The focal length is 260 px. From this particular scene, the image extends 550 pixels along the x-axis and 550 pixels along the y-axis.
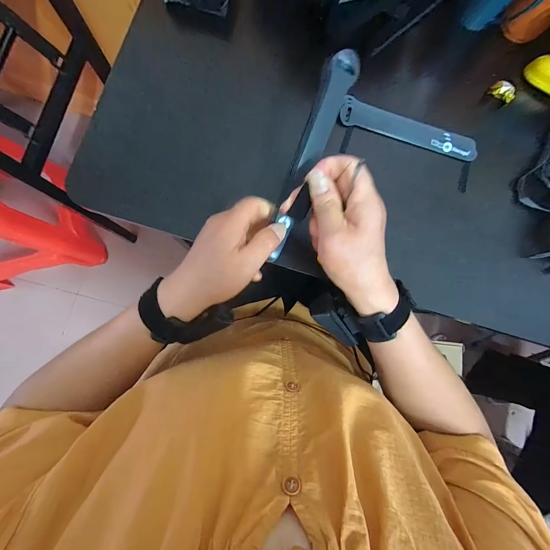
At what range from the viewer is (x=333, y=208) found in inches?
9.04

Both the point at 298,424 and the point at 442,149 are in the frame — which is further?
the point at 442,149

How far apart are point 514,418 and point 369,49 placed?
54.33 inches

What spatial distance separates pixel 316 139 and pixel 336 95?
0.04 m

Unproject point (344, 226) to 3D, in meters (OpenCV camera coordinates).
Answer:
(0.059, -0.041, 0.223)

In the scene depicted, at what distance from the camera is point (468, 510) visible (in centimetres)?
21.1

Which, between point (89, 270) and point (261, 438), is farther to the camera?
point (89, 270)

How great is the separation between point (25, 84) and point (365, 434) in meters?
1.37

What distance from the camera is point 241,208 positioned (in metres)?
0.26

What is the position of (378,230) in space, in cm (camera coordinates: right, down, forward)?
(8.8, -3.8, 22.5)

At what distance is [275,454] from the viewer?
0.693 feet

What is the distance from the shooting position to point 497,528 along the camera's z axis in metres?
0.20

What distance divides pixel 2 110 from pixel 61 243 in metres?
0.43

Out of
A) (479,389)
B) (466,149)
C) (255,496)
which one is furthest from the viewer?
(479,389)

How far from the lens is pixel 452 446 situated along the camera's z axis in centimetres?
26.7

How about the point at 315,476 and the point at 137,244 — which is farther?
the point at 137,244

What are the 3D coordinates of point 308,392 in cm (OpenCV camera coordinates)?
(3.2, 11.2, 25.2)

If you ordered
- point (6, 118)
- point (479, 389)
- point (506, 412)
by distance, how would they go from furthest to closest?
1. point (506, 412)
2. point (479, 389)
3. point (6, 118)

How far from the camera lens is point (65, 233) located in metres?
0.82

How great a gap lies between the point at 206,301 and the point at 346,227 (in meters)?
0.15

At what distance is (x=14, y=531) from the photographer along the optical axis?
0.489ft

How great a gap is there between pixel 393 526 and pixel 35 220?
984 millimetres

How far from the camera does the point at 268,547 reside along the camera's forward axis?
0.16 m
